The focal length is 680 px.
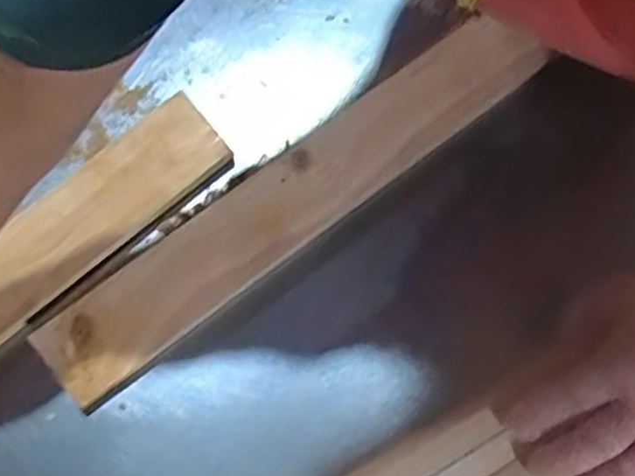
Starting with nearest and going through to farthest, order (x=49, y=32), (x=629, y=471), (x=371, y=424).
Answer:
1. (x=49, y=32)
2. (x=629, y=471)
3. (x=371, y=424)

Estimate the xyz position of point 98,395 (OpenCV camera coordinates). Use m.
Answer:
(-0.164, 0.118, 0.503)

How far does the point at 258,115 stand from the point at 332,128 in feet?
0.23

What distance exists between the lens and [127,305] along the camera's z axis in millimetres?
515

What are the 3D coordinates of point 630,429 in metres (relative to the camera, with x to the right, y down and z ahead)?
(0.190, 0.116, 0.417)

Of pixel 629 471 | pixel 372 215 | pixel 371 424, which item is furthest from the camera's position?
pixel 372 215

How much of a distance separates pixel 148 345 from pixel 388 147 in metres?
0.24

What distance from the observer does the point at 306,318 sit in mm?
539

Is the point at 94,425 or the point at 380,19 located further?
the point at 380,19

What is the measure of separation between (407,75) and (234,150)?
15.5 centimetres

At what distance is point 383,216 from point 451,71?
131 millimetres

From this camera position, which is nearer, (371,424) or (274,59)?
(371,424)

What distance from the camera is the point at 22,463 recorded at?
19.95 inches

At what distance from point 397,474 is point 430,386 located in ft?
0.31

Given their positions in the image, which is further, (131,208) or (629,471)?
(131,208)

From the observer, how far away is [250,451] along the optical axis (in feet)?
1.68

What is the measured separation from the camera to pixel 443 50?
1.865ft

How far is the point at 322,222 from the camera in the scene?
1.774 ft

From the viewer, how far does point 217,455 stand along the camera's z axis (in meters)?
0.51

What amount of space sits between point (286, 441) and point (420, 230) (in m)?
0.20

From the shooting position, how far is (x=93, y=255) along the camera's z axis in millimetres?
535

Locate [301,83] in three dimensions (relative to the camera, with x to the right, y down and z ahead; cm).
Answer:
(-1.4, -13.5, 59.8)

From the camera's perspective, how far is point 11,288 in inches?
20.55
